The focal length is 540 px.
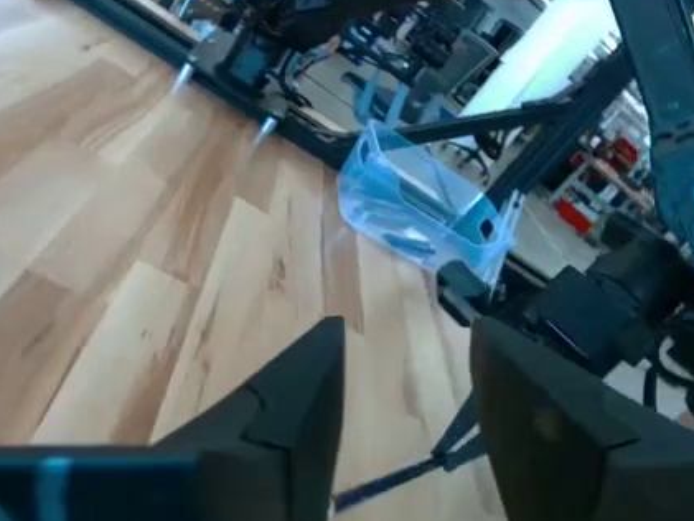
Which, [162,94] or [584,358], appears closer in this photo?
[584,358]

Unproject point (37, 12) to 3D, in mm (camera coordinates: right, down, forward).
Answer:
(-289, -232, 502)

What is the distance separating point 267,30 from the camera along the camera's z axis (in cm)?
59.5

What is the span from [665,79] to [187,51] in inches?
19.31

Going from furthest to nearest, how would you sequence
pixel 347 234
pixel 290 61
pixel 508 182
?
pixel 508 182, pixel 290 61, pixel 347 234

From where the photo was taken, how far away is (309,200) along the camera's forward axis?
0.559 m

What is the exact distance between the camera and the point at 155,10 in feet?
2.182

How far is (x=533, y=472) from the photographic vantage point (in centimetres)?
7.6

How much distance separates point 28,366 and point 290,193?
1.109 ft

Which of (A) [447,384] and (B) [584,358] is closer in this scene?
(B) [584,358]

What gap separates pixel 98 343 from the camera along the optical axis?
271 mm

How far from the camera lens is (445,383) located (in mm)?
449

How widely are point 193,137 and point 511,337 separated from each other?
18.36 inches

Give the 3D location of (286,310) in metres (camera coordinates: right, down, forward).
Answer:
(-0.044, 0.036, 0.390)

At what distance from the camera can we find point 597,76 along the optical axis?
61.6 cm

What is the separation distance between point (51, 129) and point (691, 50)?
459 millimetres

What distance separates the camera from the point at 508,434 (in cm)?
8.4

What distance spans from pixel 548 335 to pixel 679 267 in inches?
4.12

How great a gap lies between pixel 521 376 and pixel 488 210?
62.6cm

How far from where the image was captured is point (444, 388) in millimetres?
440

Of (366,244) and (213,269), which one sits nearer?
(213,269)

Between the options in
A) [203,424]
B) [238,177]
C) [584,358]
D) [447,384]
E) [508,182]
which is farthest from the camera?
[508,182]

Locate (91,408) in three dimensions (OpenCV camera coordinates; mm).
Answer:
(-114, 66, 243)
